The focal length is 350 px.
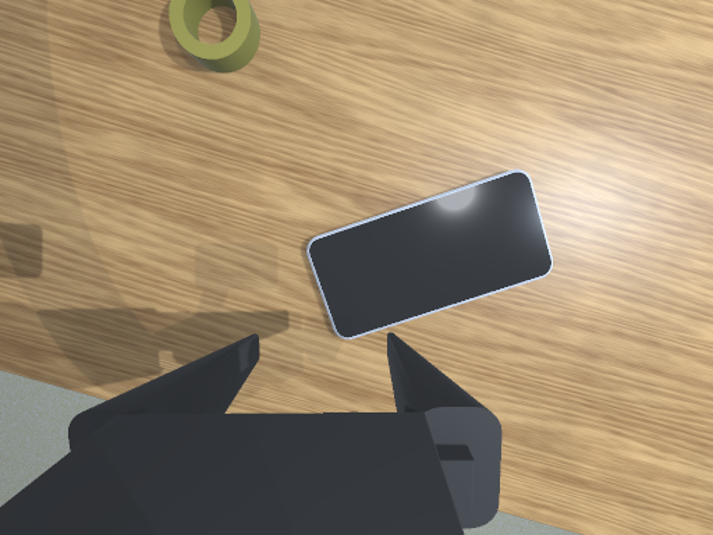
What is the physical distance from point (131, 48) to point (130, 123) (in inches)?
1.86

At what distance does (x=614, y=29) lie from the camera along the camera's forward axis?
219mm

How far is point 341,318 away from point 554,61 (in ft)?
0.711

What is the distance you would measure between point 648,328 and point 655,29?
0.195 meters

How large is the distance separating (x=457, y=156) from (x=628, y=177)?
115 millimetres

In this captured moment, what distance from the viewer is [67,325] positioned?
248 mm

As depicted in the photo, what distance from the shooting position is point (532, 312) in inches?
9.54

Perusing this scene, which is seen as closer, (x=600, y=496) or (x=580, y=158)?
(x=580, y=158)

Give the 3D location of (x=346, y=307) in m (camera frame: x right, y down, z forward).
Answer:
(-0.007, 0.027, 0.235)

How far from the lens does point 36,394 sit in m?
1.269

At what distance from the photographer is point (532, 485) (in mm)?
259

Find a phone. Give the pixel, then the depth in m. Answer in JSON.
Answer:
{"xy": [431, 255], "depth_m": 0.230}

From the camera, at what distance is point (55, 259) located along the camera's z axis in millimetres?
243

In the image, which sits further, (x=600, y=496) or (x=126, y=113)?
(x=600, y=496)

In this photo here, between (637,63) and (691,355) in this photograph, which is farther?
(691,355)

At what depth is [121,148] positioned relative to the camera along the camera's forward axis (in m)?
0.233

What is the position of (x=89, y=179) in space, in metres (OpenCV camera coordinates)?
(-0.182, -0.060, 0.235)

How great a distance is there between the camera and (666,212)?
0.763 feet
